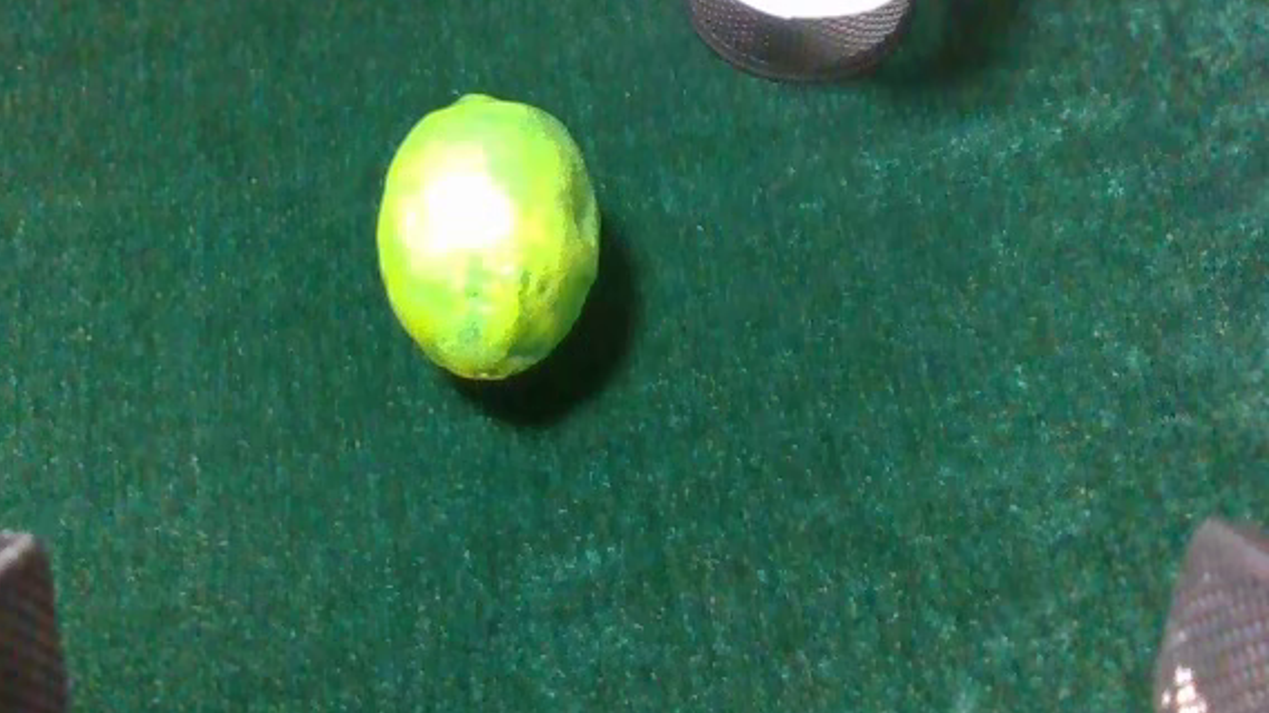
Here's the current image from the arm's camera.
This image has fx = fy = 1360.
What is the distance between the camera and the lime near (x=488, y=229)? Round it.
Measured from the camera, the lime near (x=488, y=229) is 36 cm away.

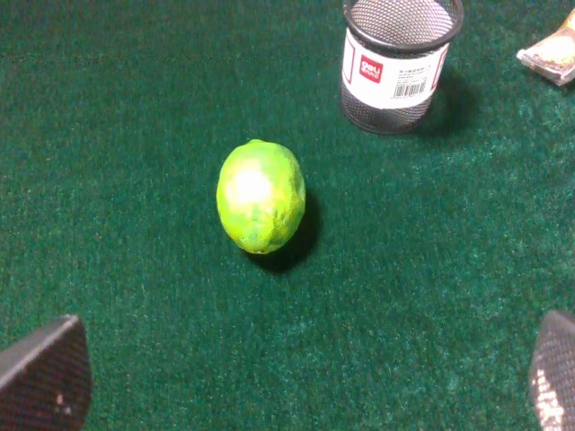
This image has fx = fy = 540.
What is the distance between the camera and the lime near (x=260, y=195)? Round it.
Measured from the camera, the lime near (x=260, y=195) is 36 cm away.

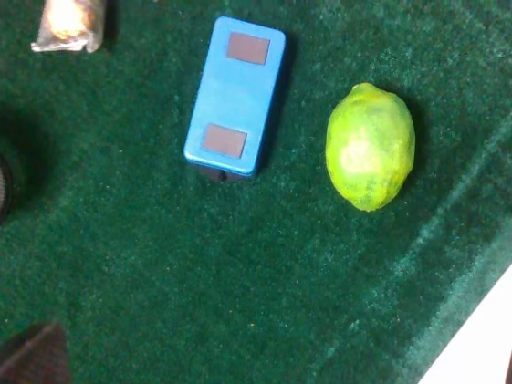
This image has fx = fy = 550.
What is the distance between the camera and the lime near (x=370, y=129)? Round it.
Measured from the camera, the lime near (x=370, y=129) is 38 cm away.

